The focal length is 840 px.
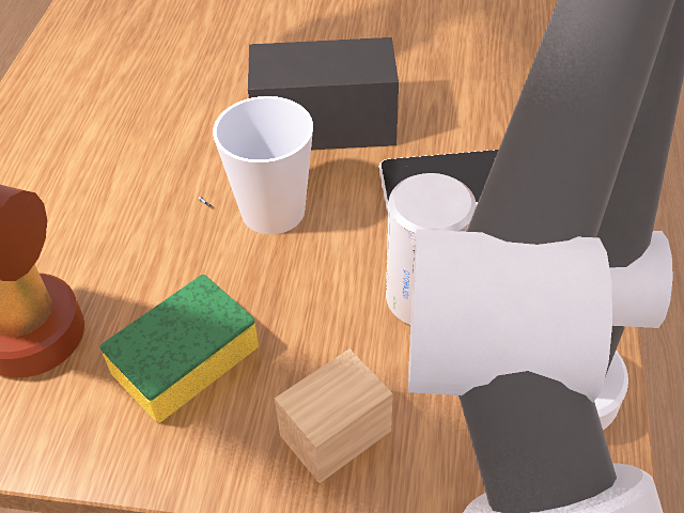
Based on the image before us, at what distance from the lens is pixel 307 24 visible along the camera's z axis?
3.274ft

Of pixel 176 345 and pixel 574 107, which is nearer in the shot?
pixel 574 107

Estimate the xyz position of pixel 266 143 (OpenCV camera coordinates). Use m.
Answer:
(-0.070, -0.104, 0.779)

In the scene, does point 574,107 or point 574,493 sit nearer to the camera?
point 574,493

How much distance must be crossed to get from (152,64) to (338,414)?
0.531 meters

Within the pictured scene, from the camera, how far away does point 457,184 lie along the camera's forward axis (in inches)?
25.34

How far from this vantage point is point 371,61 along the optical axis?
0.814 metres

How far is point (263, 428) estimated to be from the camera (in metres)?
0.648

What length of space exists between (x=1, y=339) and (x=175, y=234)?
0.185 metres

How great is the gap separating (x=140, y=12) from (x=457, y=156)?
452 mm

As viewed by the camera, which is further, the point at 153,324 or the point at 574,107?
the point at 153,324

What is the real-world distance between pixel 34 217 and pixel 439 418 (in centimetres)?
33.8

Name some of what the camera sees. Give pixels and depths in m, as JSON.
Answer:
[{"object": "box", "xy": [333, 87], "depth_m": 0.794}, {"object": "block", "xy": [335, 415], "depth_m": 0.592}, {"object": "sponge", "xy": [181, 346], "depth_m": 0.651}, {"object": "cup", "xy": [266, 181], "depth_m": 0.714}]

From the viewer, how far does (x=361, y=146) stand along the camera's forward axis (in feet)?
2.797

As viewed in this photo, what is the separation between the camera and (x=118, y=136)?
87.4cm

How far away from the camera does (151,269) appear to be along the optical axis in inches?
29.71

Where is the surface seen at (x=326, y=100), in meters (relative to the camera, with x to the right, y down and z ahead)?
(-0.015, -0.149, 0.806)

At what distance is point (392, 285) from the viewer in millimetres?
686
